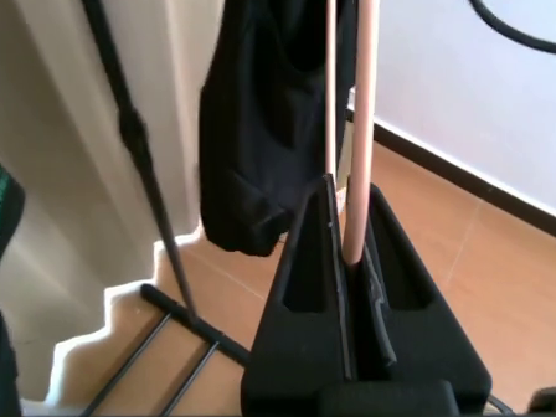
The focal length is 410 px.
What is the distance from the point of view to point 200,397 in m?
1.09

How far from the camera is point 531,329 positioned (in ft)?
4.10

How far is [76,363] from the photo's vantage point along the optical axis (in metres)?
1.11

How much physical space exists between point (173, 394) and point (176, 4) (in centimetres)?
93.5

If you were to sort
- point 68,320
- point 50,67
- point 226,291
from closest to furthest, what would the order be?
1. point 50,67
2. point 68,320
3. point 226,291

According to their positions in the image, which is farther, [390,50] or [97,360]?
[390,50]

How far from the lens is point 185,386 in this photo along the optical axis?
1095mm

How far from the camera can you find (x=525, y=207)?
1442 millimetres

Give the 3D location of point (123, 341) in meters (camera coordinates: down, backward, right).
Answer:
(0.371, -1.152, -0.426)

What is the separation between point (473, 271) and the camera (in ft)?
4.47

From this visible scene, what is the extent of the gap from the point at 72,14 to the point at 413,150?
132.9 centimetres

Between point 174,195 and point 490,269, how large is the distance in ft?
3.60

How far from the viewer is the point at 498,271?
136.6cm

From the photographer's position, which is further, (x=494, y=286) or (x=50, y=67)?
(x=494, y=286)

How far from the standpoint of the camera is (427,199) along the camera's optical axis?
154.1 centimetres

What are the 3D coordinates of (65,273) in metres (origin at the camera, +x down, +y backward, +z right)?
(0.146, -0.934, -0.471)

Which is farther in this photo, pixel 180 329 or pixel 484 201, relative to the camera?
pixel 484 201

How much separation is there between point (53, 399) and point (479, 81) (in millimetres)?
1525

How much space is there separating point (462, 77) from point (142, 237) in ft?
3.64

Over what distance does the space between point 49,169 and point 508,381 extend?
130.9cm

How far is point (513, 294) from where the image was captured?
1.32 m

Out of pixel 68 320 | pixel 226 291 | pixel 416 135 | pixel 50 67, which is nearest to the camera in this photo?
pixel 50 67

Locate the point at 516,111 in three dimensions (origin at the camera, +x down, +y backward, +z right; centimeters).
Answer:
(-31.8, -124.2, 77.8)
